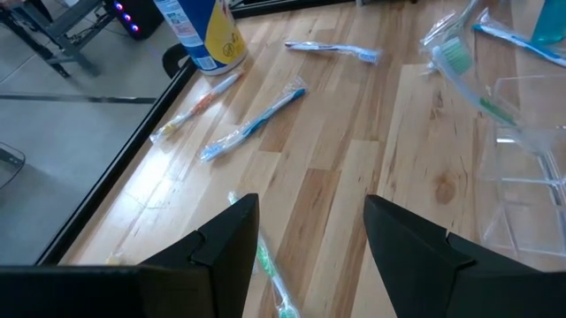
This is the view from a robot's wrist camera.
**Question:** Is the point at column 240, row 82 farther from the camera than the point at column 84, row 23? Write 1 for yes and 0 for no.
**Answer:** 0

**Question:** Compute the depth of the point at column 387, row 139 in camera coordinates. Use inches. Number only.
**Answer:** 13.7

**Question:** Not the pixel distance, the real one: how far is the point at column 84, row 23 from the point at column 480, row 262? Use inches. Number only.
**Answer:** 168.8

